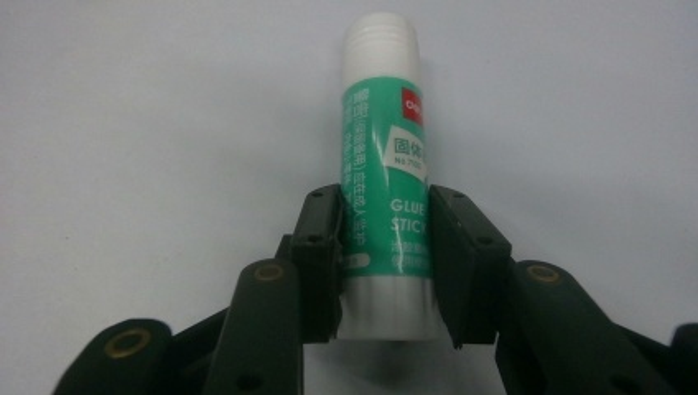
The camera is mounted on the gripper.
Query: Give me the depth of point (x=61, y=129). Reply in plain English.
Result: It's 0.124 metres away.
Query: Find the real distance, not the image one, between point (x=260, y=120) and point (x=687, y=180). Reply in plain English.
Result: ~0.148 metres
Query: Point (x=558, y=259) is how far from the camera? Reply in plain English.
Result: The camera is 0.111 metres from point (x=558, y=259).
